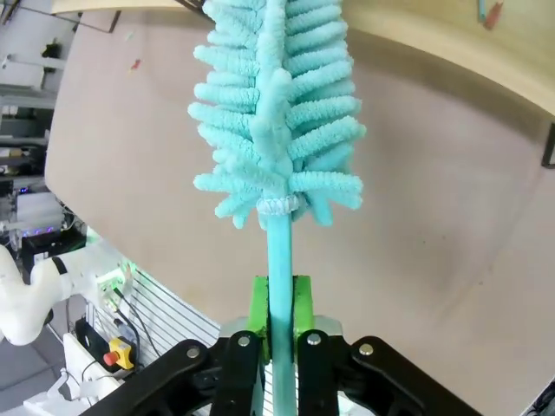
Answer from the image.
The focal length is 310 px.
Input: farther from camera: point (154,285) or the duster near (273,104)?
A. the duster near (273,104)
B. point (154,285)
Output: B
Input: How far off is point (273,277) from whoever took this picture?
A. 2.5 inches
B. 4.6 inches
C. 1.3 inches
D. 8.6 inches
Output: B
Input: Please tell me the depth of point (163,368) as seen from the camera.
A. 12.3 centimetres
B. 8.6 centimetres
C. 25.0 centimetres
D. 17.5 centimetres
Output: B
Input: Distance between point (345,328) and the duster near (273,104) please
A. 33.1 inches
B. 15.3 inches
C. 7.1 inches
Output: B
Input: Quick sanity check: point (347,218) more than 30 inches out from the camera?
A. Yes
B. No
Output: B
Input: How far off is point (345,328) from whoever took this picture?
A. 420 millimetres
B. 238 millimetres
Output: A
